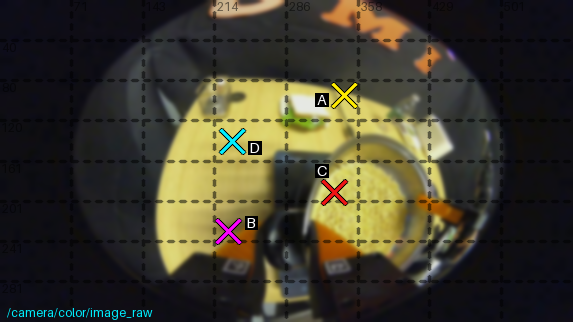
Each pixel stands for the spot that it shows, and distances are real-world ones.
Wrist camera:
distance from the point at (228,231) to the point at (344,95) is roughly 625 mm
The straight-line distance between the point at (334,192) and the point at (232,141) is 237 mm.
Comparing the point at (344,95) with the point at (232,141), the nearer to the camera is the point at (232,141).
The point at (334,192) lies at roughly 170 mm from the camera.
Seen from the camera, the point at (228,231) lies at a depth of 207 mm.
